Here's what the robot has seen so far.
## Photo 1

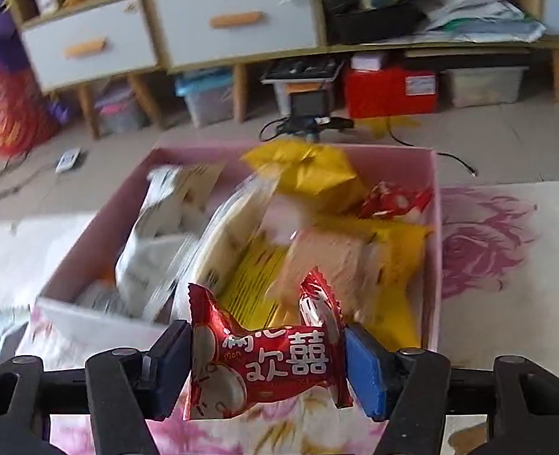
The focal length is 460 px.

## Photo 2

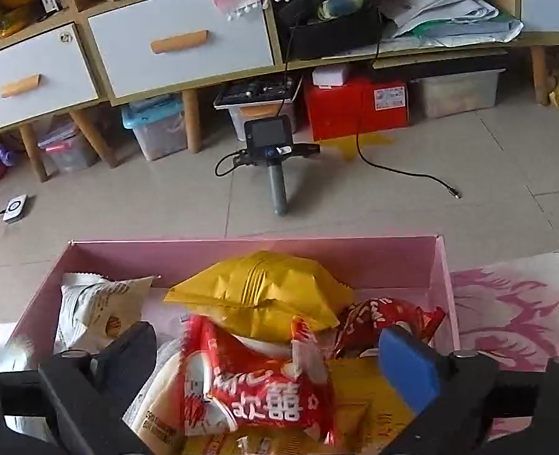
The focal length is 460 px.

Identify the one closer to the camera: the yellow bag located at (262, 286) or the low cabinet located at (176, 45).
The yellow bag.

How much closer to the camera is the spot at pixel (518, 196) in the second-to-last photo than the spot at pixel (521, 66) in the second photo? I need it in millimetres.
718 millimeters.

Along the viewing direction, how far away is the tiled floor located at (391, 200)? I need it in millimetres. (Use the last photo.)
838 millimeters.

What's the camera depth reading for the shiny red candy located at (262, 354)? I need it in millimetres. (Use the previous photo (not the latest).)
128 millimeters.

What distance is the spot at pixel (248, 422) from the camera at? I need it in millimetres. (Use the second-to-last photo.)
239 millimeters.

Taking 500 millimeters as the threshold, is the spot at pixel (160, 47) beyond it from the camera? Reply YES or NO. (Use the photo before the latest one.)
YES.

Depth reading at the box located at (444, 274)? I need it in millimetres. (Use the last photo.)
228 millimeters.

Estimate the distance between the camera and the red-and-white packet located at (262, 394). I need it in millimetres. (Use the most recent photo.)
157 millimeters.

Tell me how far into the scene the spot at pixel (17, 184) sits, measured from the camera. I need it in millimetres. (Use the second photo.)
1141 millimeters.

